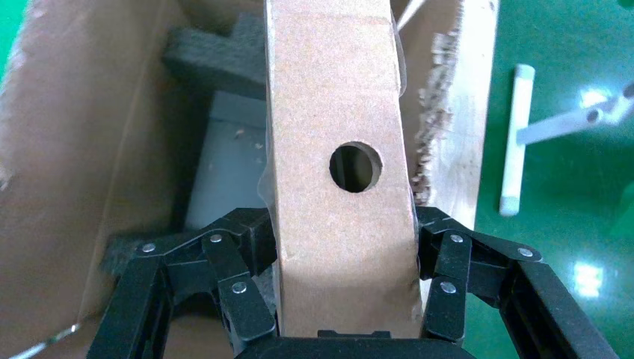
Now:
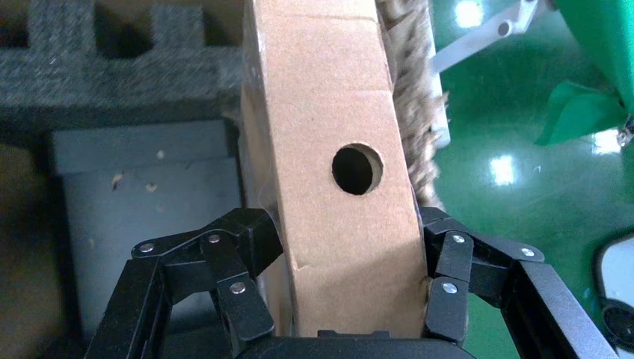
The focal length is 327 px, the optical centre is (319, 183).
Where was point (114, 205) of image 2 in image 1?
[232, 149]
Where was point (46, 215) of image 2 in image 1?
[192, 140]
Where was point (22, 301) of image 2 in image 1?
[161, 187]
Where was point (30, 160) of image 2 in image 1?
[196, 103]
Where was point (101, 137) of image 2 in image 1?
[242, 102]
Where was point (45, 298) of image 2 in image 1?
[171, 191]
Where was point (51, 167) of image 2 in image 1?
[206, 111]
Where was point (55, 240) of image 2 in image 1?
[190, 158]
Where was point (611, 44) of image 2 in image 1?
out of view
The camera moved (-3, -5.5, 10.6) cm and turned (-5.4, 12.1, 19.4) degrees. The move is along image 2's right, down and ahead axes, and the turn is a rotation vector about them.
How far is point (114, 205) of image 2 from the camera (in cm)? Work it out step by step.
Match in image 1: (232, 149)
Lens distortion: small
Without the rotation = (232, 149) rotated by (5.4, -12.1, -19.4) degrees = (140, 160)
Disparity in y = 160 − 205 = -45 px
Pixels from centre = 160 − 183 = -23 px
Depth = (focal length × move down − pixels from centre × move ahead) ÷ disparity = (327 × (-5.5) − (-23) × 10.6) ÷ (-45) = (-1798.5 − (-243.8)) ÷ (-45) = -1554.7 ÷ (-45) = 34.5 cm
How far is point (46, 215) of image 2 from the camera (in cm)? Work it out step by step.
Match in image 1: (192, 140)
Lens distortion: small
Without the rotation = (192, 140) rotated by (5.4, -12.1, -19.4) degrees = (89, 165)
Disparity in y = 165 − 215 = -50 px
Pixels from centre = 165 − 183 = -18 px
Depth = (focal length × move down − pixels from centre × move ahead) ÷ disparity = (327 × (-5.5) − (-18) × 10.6) ÷ (-50) = (-1798.5 − (-190.8)) ÷ (-50) = -1607.7 ÷ (-50) = 32.2 cm
